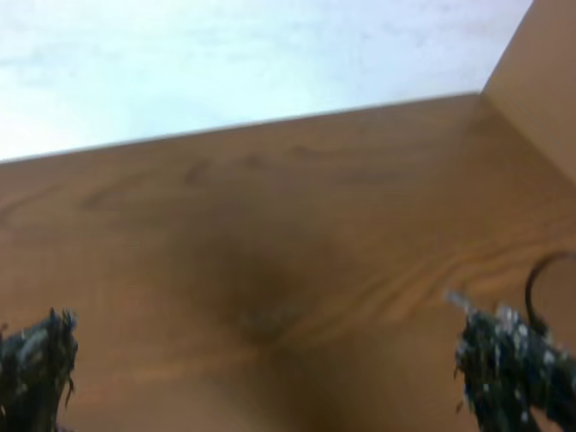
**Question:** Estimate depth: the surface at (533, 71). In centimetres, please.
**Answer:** Approx. 64.1 cm

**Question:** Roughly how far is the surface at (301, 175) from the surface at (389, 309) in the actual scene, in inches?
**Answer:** Approx. 8.7 in

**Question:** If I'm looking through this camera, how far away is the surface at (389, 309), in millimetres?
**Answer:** Approx. 448 mm

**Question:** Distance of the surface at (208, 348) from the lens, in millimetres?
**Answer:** Approx. 396 mm

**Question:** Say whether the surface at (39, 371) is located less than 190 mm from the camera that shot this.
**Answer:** Yep

